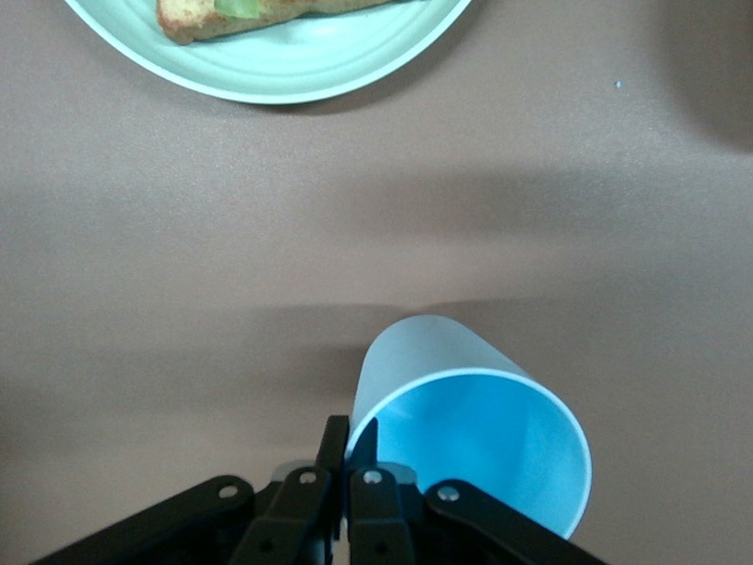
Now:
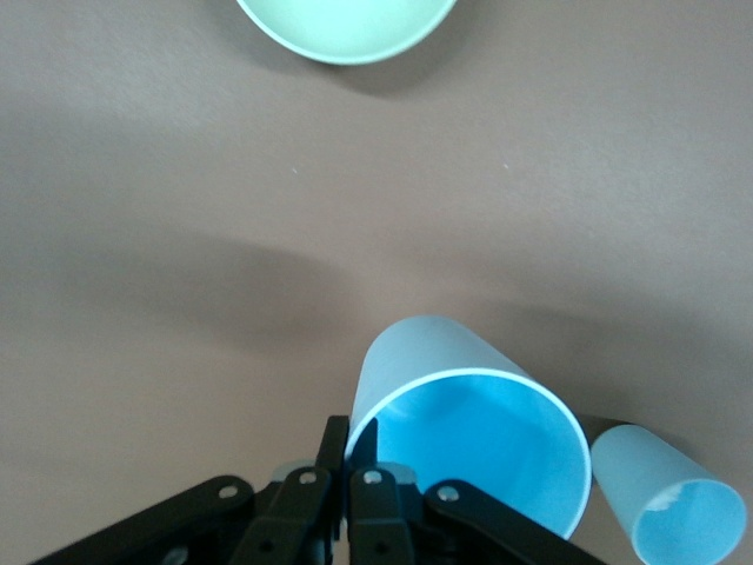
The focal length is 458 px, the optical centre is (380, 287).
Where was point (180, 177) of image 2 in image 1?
[650, 319]
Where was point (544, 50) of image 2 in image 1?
out of view
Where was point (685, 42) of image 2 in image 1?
out of view
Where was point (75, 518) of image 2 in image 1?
out of view
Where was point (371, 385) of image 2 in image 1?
moved
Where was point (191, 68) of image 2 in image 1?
[661, 182]
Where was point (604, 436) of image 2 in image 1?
out of view
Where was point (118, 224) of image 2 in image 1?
[572, 395]
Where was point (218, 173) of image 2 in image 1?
[698, 302]
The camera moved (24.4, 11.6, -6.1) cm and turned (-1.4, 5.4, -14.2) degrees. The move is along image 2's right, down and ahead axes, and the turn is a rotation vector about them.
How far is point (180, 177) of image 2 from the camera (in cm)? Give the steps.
Same point in image 1: (650, 319)
Lens distortion: small
Without the rotation = (650, 319) rotated by (1.4, -5.4, 14.2) degrees = (581, 363)
Parallax in x = 581 - 180 = 401 px
Pixels from centre = 581 - 380 = 201 px
Depth = (focal length * move right - pixels from centre * move ahead) / parallax = (458 * 24.4 - 201 * (-6.1)) / 401 = (11175.2 - (-1226.1)) / 401 = 12401.3 / 401 = 30.9 cm
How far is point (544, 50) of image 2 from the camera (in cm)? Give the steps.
Same point in image 1: out of view, so can't triangulate
Depth: about 29.4 cm
